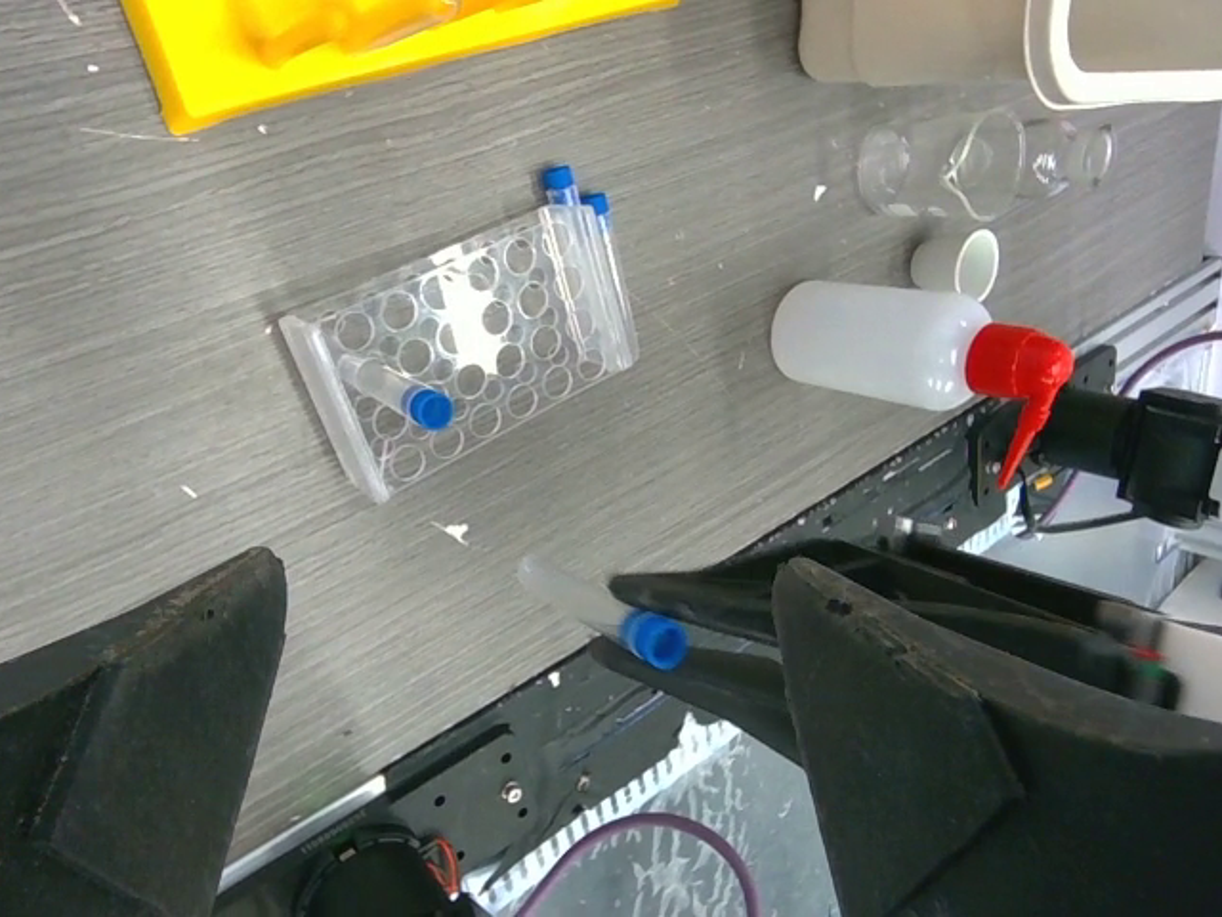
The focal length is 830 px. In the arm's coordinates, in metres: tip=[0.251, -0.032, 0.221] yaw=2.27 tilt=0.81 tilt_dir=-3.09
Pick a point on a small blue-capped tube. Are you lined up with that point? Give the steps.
Small blue-capped tube: at (650, 635)
Going straight down, the gripper lands at: (249, 395)
Error right in the picture ≈ 0.060 m
Error up in the picture ≈ -0.045 m
Picture right, in the arm's axes = (cos(yaw), sin(yaw)) = (cos(2.27), sin(2.27)) = (-0.644, 0.765)
Picture up, in the arm's axes = (-sin(yaw), cos(yaw)) = (-0.765, -0.644)
Move = error right × picture right + error up × picture up = 0.060 × (-0.644, 0.765) + (-0.045) × (-0.765, -0.644) = (-0.004, 0.075) m
Target = tip + move = (0.251, -0.032) + (-0.004, 0.075) = (0.247, 0.043) m
Length of the move = √((-0.004)² + 0.075²) = 0.075 m
Lined up (within 0.02 m)? 0.075 ≥ 0.02, so no
